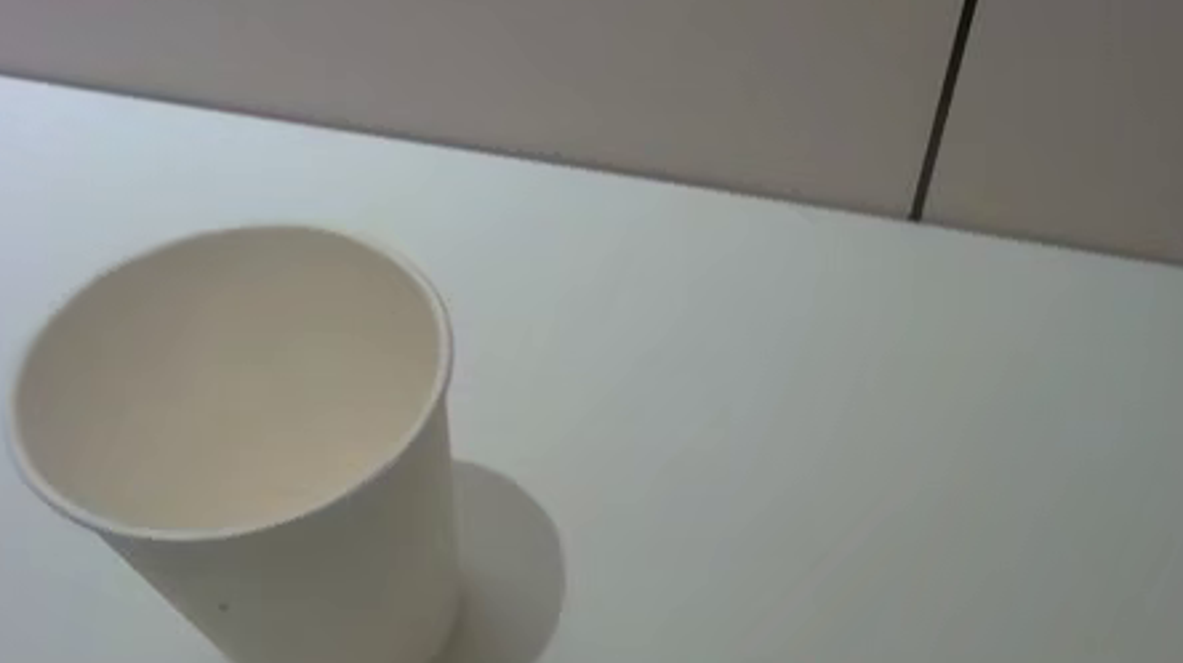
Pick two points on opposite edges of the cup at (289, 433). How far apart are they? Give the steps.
True size ≈ 8.5 cm
Endpoints: (156, 587), (425, 277)
Size in pixels = √((425 − 156)² + (587 − 277)²) = 410 px
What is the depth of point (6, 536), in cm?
32.6
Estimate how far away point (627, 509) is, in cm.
34.7
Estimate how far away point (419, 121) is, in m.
0.433
